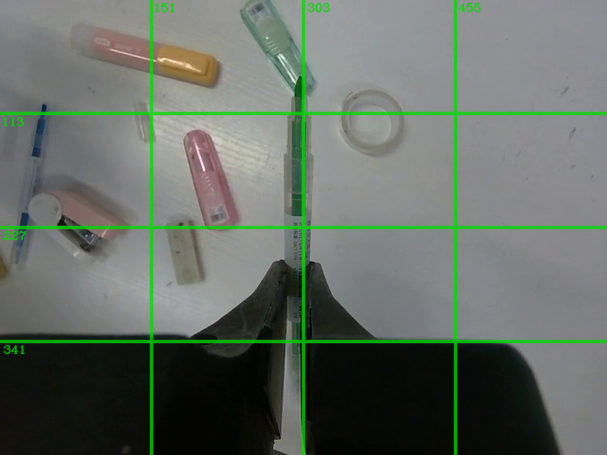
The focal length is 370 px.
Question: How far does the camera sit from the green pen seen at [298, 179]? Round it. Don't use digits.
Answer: thirteen centimetres

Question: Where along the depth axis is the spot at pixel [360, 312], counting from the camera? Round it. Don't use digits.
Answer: thirty-three centimetres

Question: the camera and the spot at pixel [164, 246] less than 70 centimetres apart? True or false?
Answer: true

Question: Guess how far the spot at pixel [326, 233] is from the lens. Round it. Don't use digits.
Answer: thirty-three centimetres

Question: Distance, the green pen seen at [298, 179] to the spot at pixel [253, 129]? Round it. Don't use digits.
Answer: twenty-one centimetres

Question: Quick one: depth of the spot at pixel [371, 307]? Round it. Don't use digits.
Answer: thirty-three centimetres

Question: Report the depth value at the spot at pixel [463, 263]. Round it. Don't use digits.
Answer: thirty-three centimetres

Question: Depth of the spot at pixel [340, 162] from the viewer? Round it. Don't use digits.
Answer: thirty-two centimetres

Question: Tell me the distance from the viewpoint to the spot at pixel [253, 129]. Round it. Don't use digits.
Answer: thirty-two centimetres

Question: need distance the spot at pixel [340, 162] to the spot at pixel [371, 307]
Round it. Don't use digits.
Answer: thirteen centimetres

